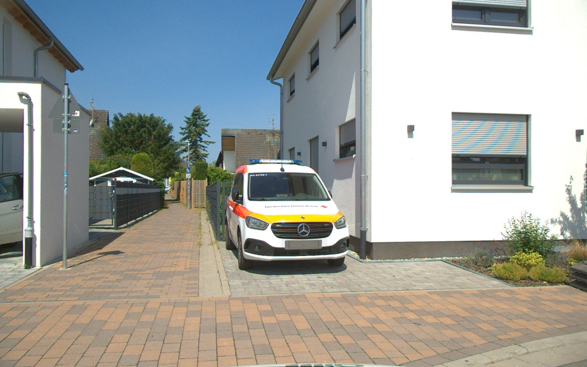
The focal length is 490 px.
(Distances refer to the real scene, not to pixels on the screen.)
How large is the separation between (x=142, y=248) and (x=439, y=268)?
6447 mm

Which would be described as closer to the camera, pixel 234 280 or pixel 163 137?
pixel 234 280

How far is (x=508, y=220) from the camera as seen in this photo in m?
9.66

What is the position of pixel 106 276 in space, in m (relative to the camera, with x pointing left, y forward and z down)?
(2.98, 7.66, 1.41)

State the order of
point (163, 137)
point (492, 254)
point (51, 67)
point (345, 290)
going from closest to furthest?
point (345, 290)
point (492, 254)
point (51, 67)
point (163, 137)

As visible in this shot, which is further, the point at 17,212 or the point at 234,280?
the point at 17,212

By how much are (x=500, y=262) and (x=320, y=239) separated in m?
3.15

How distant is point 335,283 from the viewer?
704 centimetres

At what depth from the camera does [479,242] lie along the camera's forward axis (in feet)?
31.5

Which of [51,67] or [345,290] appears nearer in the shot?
[345,290]

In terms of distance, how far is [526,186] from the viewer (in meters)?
9.72

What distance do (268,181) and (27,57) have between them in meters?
11.0

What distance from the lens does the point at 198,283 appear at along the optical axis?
7038mm

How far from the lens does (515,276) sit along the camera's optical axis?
24.1 ft

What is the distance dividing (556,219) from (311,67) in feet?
27.8

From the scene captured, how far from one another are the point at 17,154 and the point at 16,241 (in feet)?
23.6

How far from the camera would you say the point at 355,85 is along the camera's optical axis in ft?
34.3

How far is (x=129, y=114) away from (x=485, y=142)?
3923 centimetres

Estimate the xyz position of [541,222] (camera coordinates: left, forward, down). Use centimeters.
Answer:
(-484, 982, 80)

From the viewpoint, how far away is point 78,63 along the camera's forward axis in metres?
20.6

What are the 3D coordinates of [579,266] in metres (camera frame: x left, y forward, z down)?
(-3.95, 6.95, 1.15)

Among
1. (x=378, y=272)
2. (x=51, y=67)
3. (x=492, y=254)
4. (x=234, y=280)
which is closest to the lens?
(x=234, y=280)

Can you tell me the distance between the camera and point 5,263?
866cm
